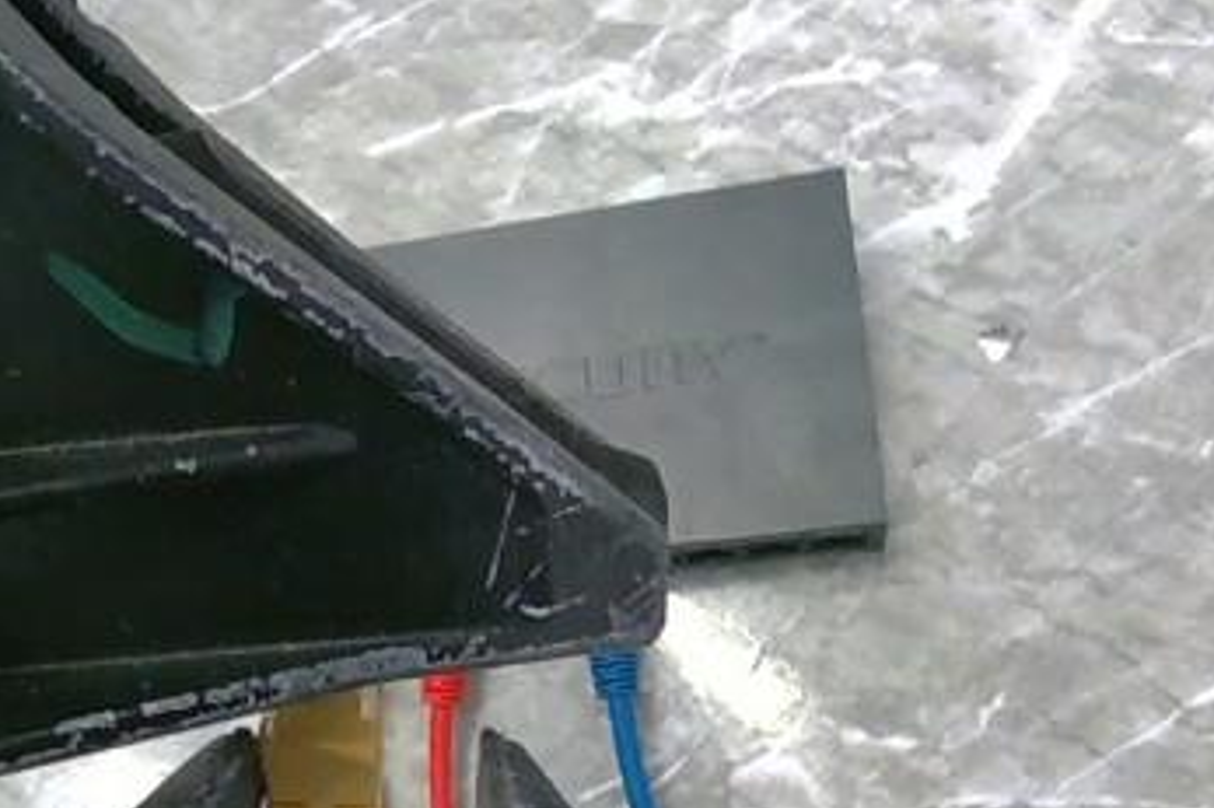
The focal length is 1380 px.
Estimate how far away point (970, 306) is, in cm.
37.1
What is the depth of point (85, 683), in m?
0.130
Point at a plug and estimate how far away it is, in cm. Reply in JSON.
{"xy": [327, 792], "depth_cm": 15.0}
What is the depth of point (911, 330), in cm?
37.5
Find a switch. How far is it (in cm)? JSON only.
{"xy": [683, 365], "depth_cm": 36.4}
